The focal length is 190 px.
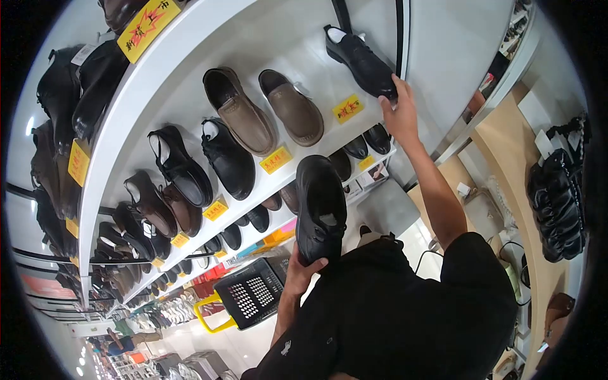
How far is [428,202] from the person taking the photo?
0.359 m

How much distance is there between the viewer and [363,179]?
46.09 inches

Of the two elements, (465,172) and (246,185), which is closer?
(246,185)

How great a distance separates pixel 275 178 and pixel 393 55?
0.463 metres

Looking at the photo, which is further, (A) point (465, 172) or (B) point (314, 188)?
(A) point (465, 172)

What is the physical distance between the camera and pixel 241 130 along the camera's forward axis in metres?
0.423

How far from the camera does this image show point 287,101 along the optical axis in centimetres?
42.7

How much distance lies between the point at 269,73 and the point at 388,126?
0.342 metres

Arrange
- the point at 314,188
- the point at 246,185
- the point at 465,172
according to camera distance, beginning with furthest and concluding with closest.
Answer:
the point at 465,172, the point at 246,185, the point at 314,188

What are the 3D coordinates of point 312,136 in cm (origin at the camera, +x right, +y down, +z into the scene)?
(2.0, -11.2, 42.3)

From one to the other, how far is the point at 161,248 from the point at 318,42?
91.9cm

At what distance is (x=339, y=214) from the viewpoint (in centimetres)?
35.9

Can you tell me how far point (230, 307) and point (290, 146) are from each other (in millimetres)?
1225

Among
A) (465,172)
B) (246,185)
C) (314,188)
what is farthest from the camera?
(465,172)

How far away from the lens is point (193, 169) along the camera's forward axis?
46.4cm

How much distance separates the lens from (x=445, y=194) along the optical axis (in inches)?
12.78

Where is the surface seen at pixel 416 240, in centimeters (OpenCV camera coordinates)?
(80.7, 38.5, 117.2)

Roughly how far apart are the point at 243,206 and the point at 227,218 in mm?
69

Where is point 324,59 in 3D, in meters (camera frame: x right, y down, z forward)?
(0.066, -0.384, 0.492)

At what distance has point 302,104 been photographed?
43.7cm

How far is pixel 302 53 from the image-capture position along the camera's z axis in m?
0.509

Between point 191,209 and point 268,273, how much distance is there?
1.278m
